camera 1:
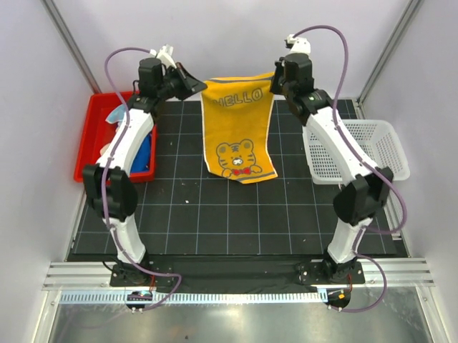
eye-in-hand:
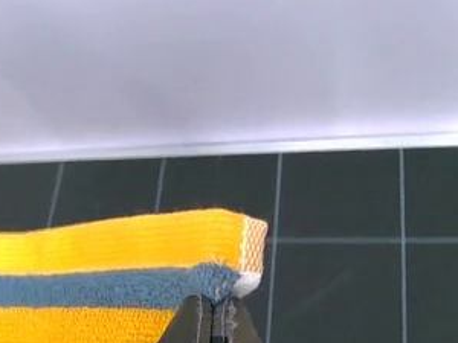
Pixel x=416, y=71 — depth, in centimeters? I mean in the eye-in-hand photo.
45.7
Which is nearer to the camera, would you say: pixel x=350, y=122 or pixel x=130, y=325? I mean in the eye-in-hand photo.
pixel x=130, y=325
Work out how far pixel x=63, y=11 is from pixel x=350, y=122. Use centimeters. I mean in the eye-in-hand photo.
24.8
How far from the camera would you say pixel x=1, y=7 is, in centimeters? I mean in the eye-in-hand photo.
43.3
